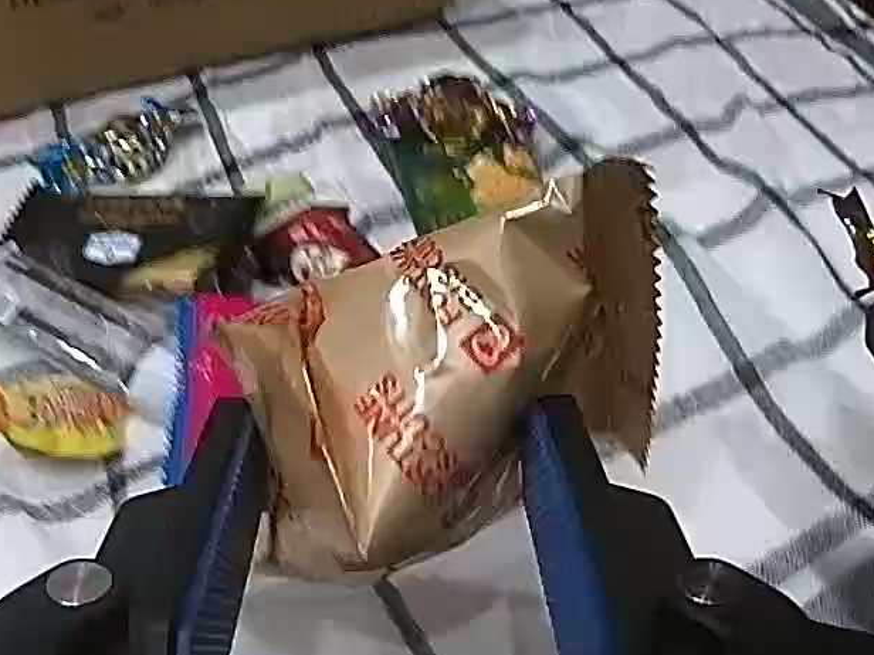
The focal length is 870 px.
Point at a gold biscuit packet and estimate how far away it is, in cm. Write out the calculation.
Pixel: (389, 384)
Endpoints: (271, 459), (656, 298)
Apparent size = √((656 - 271)² + (459 - 298)²) = 417 px
True size ≈ 5.6 cm
Distance = focal length · true size / apparent size = 870 · 5.6 / 417 = 11.7 cm
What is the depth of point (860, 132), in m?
0.328
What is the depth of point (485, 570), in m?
0.190
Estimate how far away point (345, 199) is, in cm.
28.8
